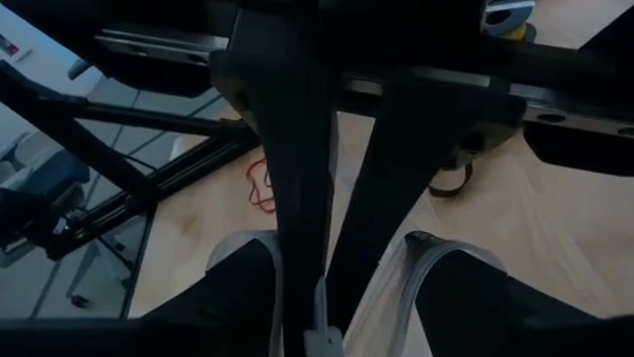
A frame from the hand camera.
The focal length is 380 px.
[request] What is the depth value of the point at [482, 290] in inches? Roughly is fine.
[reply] 3 inches
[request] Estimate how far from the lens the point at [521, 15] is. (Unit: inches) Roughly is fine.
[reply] 16 inches
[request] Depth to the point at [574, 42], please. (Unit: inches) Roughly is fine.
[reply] 16 inches
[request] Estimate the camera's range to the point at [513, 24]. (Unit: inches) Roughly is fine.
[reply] 16 inches
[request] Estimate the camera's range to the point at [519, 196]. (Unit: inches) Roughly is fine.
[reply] 13 inches
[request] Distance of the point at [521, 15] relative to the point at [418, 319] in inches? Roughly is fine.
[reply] 14 inches
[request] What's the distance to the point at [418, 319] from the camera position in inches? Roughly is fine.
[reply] 12 inches
